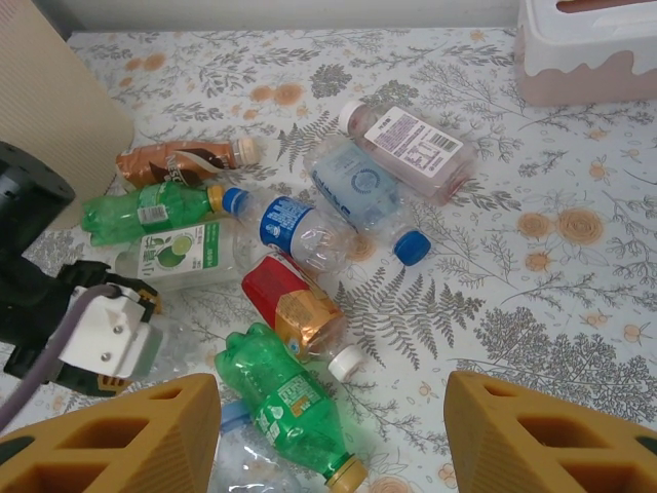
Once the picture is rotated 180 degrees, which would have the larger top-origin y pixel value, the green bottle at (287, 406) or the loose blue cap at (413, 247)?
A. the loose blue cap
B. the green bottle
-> A
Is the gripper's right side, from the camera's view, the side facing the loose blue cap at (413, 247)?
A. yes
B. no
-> A
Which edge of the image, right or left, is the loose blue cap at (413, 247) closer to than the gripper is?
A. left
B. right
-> B
